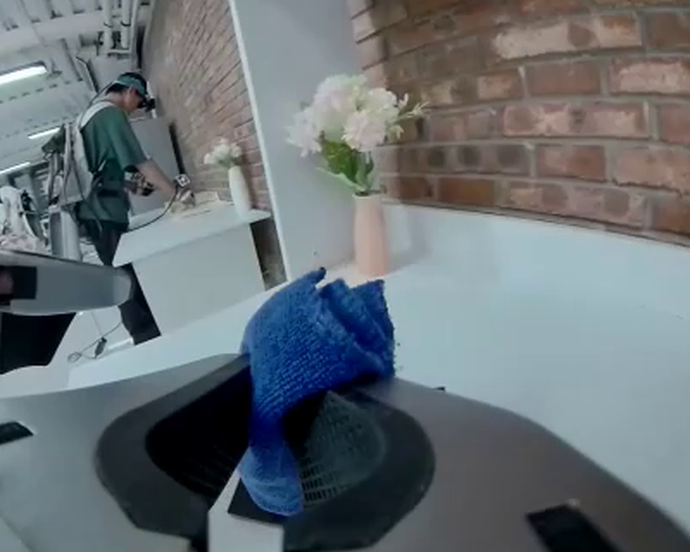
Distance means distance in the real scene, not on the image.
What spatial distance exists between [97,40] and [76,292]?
13.294 ft

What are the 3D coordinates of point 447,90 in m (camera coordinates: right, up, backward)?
(0.200, 0.313, -0.397)

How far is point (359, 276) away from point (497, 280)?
0.209 m

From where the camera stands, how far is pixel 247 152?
0.982m

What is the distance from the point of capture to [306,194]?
1.309 feet

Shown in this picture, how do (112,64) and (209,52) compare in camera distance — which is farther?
(112,64)

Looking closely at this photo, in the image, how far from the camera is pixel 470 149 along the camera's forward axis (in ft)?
1.406

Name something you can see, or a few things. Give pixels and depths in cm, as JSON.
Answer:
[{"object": "bunched blue cloth", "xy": [313, 345], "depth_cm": 8.0}]

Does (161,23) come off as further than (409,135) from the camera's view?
Yes

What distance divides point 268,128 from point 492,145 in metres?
0.369

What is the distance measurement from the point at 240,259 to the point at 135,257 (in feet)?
1.301

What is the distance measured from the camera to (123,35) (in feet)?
4.082

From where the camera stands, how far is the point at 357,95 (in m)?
0.261

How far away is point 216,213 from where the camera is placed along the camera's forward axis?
1123mm

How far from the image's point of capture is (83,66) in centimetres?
147.9

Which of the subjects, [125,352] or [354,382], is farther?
[125,352]

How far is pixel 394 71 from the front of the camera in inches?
17.15

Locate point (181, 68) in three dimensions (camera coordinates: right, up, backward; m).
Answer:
(-0.989, 1.339, -1.123)
